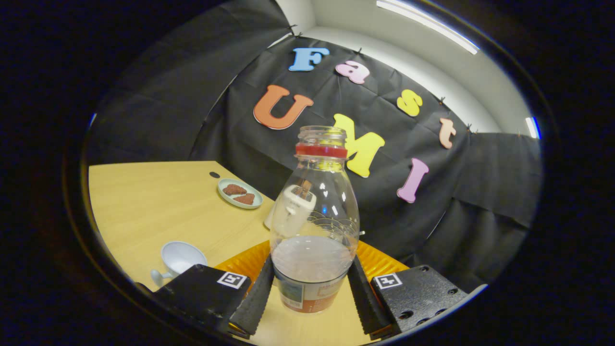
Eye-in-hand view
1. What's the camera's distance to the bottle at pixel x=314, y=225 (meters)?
0.088
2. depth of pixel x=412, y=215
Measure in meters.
0.843
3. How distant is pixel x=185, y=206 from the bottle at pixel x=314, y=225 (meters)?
0.512
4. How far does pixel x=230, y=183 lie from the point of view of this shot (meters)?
0.671
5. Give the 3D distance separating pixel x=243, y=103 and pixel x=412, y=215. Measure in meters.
1.368
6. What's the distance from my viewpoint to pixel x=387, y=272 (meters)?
0.078
